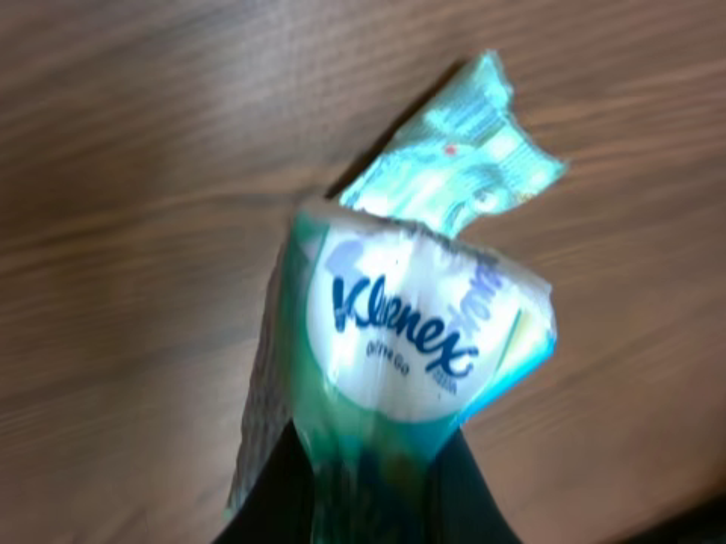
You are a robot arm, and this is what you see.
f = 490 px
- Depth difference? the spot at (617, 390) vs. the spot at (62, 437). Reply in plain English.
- Depth difference is 11.5 centimetres.
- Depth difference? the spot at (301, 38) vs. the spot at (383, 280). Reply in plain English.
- Depth difference is 14.9 centimetres.
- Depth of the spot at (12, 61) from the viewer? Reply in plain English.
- The camera is 18.9 centimetres from the spot at (12, 61).
